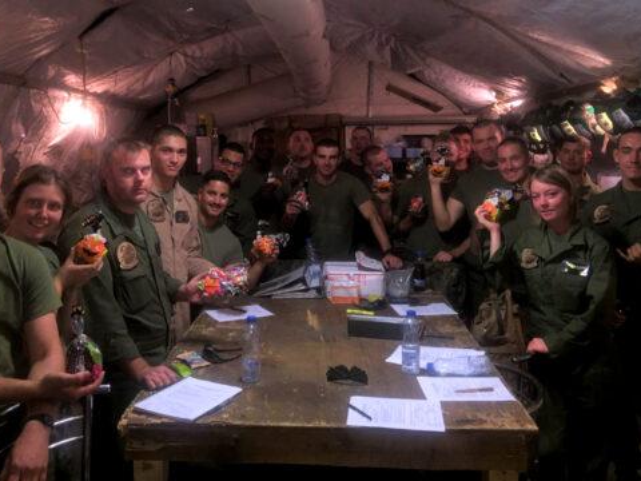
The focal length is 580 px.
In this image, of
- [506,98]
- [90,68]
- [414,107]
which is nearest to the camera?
[90,68]

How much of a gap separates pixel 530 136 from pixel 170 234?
3889 mm

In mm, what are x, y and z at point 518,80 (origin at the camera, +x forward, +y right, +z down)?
(5992, 2005, -1616)

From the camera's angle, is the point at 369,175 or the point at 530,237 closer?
the point at 530,237

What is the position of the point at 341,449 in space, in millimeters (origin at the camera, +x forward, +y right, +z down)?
(1982, 70, 708)

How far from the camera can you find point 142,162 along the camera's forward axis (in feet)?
9.41

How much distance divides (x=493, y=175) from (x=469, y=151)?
862mm

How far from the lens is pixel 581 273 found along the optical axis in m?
3.17

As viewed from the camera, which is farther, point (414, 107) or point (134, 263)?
point (414, 107)

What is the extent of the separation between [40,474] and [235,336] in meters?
1.24

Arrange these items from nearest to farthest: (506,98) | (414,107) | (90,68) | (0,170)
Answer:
1. (0,170)
2. (90,68)
3. (506,98)
4. (414,107)

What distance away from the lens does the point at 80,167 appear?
588 centimetres

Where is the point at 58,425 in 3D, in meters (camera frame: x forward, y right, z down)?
(2.09, -0.96, 0.67)

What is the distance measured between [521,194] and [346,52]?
6111mm

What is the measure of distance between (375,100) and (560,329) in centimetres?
740

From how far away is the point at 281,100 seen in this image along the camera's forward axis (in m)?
8.94

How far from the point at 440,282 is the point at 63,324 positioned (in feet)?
9.48

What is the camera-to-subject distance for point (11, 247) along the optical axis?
2.03 metres

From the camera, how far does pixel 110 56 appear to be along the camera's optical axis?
5431 millimetres

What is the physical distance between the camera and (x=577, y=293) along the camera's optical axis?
125 inches

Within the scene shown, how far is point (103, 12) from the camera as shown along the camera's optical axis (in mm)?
4653

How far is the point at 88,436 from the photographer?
2.08 metres

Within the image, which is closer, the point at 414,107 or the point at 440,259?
the point at 440,259
